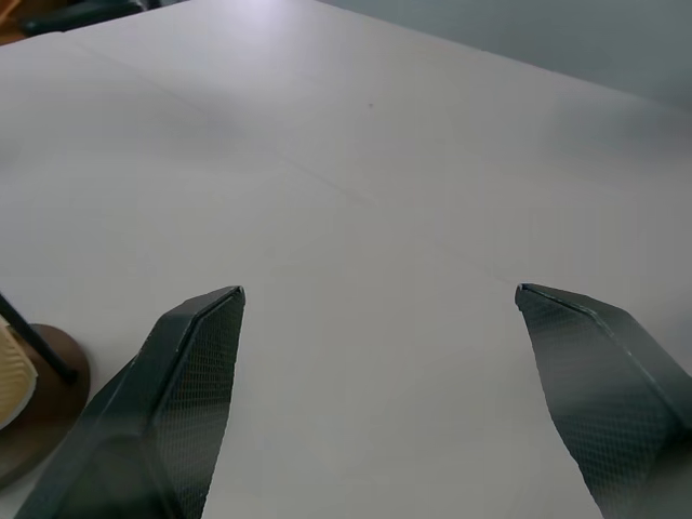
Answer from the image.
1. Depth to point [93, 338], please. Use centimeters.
27.3 centimeters.
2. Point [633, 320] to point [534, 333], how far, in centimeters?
2.2 centimeters.
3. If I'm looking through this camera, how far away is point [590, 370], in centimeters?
7.3 centimeters.
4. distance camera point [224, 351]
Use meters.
0.085 meters.
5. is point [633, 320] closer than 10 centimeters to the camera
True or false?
True.
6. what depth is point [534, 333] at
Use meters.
0.093 meters.
